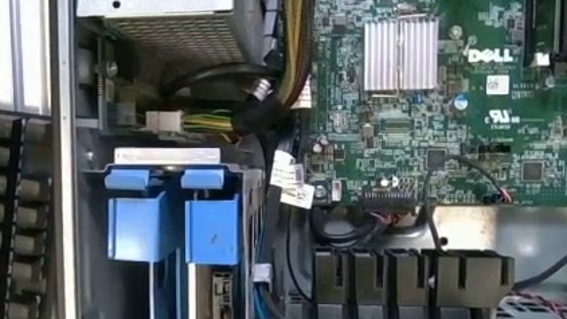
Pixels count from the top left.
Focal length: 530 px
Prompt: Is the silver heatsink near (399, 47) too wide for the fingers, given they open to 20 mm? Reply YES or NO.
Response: YES.

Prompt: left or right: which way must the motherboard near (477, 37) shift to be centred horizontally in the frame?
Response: left

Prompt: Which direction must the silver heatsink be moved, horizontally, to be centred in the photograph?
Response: left

